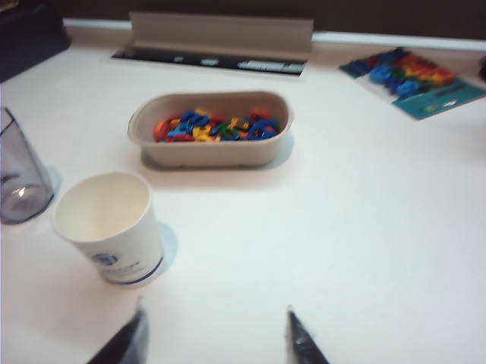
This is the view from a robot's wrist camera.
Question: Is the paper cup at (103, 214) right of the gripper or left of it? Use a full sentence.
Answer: Aligning the TCP with the paper cup at (103, 214) requires a shift to the left.

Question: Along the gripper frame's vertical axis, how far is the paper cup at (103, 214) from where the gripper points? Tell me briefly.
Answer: Move 10.2 centimeters down.

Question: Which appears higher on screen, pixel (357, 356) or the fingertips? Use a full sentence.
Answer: In the photo, the fingertips appear higher than pixel (357, 356).

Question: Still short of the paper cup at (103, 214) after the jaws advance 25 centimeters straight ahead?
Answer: No

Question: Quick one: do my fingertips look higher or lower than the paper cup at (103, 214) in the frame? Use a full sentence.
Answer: The fingertips are lower in the frame.

